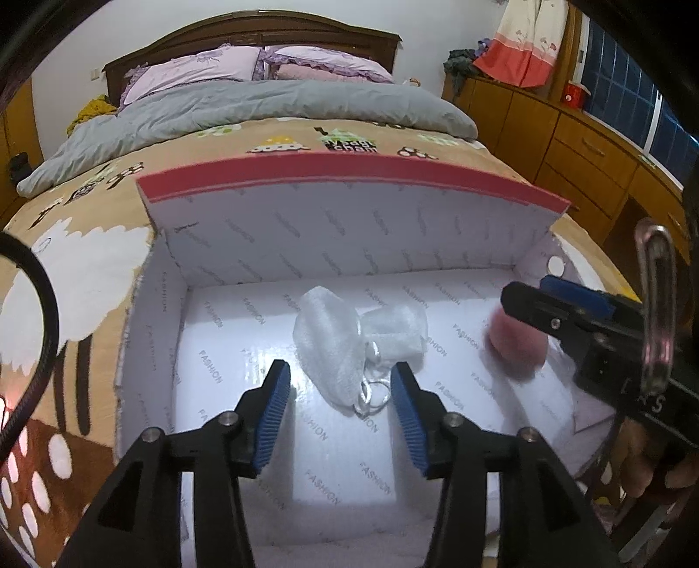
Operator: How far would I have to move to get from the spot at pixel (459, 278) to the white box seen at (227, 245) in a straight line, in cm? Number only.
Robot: 16.6
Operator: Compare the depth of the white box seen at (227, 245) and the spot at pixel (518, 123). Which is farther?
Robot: spot at pixel (518, 123)
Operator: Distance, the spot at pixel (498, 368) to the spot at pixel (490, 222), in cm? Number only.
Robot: 9.8
